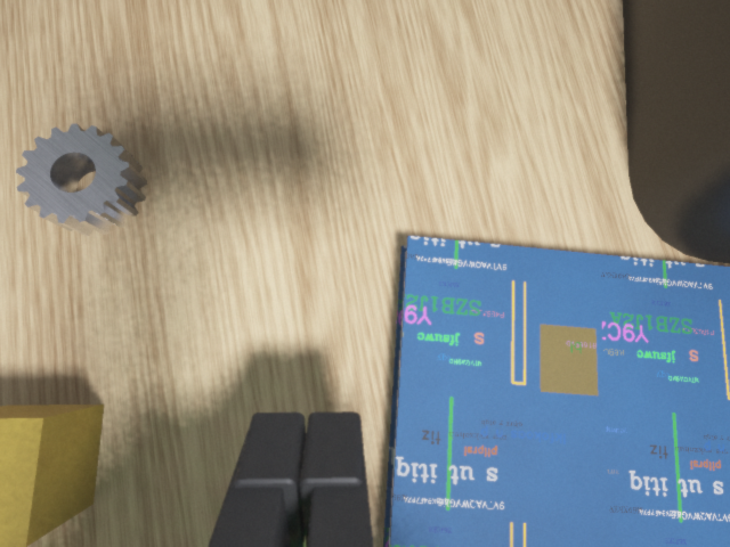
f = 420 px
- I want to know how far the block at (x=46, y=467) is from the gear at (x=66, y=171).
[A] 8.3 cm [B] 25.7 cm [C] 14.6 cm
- A
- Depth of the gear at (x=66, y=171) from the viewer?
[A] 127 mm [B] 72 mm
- A
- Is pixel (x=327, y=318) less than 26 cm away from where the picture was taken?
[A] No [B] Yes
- B
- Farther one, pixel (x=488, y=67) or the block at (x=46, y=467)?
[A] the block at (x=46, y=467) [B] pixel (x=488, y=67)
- B
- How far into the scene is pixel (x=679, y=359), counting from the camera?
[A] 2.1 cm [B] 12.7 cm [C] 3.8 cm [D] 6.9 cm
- B
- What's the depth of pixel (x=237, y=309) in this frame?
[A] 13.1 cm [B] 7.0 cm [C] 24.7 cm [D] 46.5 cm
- A
